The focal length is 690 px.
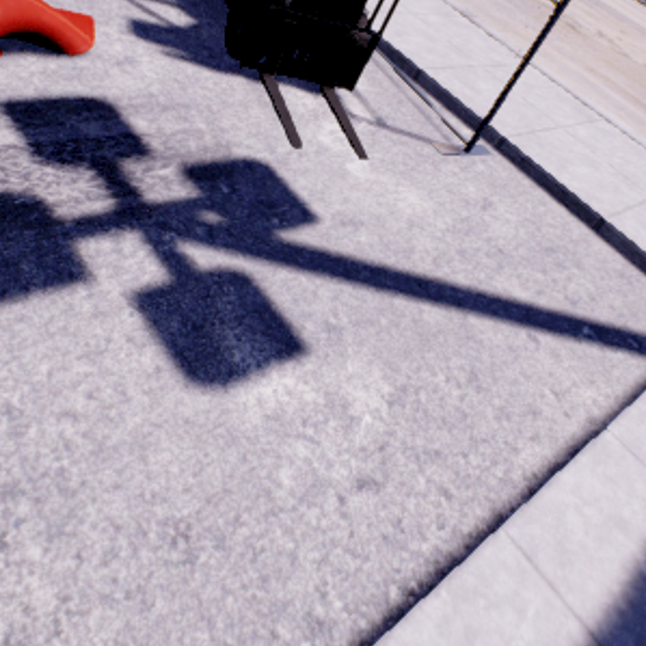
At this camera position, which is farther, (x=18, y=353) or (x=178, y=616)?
(x=18, y=353)

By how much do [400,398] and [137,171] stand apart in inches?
86.4

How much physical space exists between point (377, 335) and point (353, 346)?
0.73 ft

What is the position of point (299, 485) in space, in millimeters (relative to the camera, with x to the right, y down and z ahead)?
(-123, 722, 3432)

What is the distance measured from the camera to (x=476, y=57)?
27.4 ft

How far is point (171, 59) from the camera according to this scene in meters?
5.56

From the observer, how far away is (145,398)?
336 centimetres

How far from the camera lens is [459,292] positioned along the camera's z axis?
5013 millimetres

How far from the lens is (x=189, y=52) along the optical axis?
227 inches

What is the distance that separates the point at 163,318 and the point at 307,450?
101 centimetres

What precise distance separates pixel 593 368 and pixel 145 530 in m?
3.38

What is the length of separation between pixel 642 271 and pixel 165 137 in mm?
4423

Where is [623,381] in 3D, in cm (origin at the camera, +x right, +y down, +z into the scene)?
(208, 36, 512)

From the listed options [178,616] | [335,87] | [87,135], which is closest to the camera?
[178,616]

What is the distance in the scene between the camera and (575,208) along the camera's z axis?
668cm

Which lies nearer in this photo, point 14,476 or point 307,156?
point 14,476

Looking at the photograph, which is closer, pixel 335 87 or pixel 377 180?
pixel 377 180

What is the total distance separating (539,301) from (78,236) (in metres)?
3.39

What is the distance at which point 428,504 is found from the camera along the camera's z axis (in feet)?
12.1

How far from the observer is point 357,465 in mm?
3651

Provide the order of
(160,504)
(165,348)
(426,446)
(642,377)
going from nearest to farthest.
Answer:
(160,504) → (165,348) → (426,446) → (642,377)

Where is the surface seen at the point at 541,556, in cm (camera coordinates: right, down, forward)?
(101, 105, 359)

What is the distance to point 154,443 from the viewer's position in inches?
127
